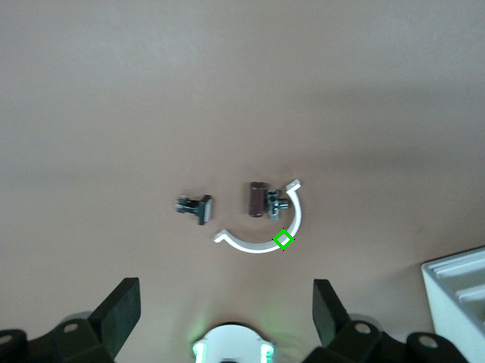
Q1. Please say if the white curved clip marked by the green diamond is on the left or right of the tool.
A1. right

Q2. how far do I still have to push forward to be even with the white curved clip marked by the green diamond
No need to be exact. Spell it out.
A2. forty centimetres

